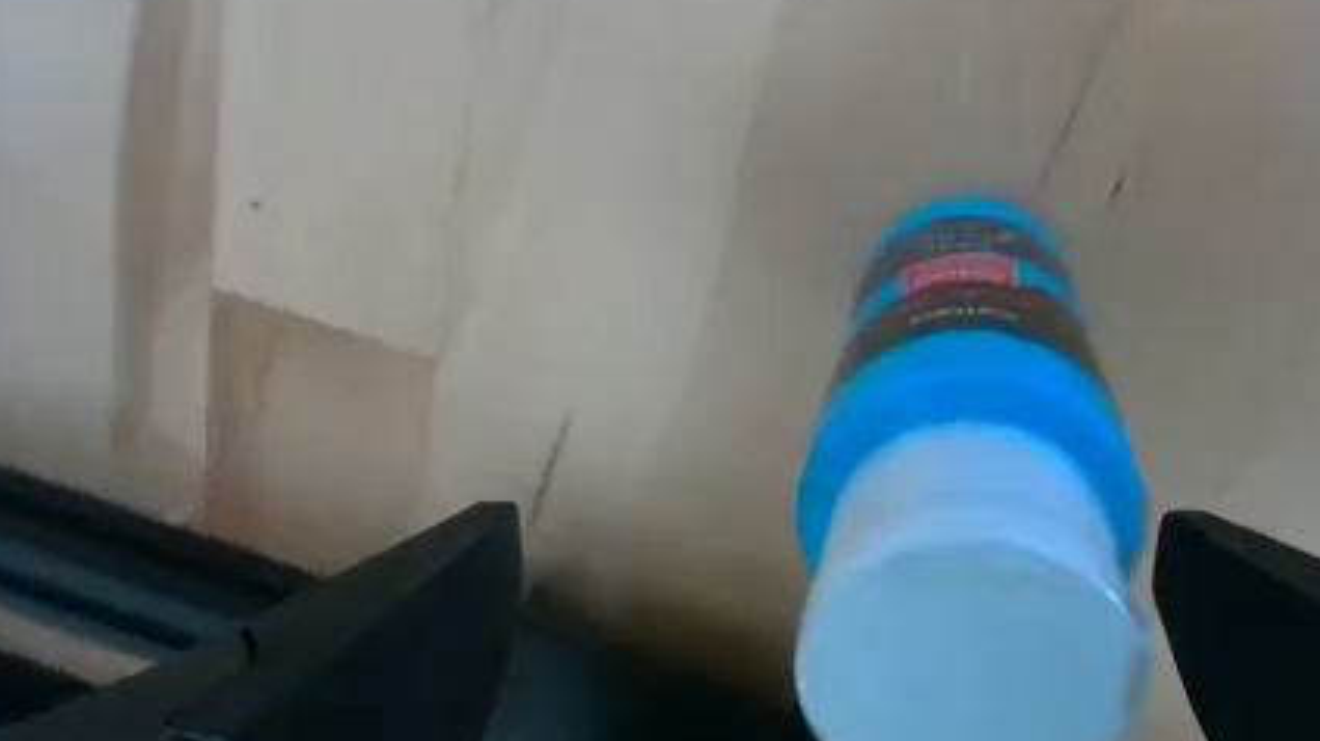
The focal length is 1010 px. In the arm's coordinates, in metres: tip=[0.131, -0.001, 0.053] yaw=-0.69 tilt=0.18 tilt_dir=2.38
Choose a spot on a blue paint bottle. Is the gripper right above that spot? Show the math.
Blue paint bottle: at (960, 381)
Where the gripper would land: (834, 549)
Gap right in the picture ≈ 0.013 m
Gap up in the picture ≈ 0.022 m
Picture right, in the arm's axes = (cos(yaw), sin(yaw)) = (cos(-0.69), sin(-0.69)) = (0.771, -0.637)
Picture up, in the arm's axes = (-sin(yaw), cos(yaw)) = (0.637, 0.771)
Move = gap right · picture right + gap up · picture up = 0.013 · (0.771, -0.637) + 0.022 · (0.637, 0.771) = (0.024, 0.009) m
New position = tip + move = (0.131, -0.001) + (0.024, 0.009) = (0.155, 0.008) m
Distance to move = √(0.024² + 0.009²) = 0.026 m
Lined up (within 0.02 m)? 0.026 ≥ 0.02, so no
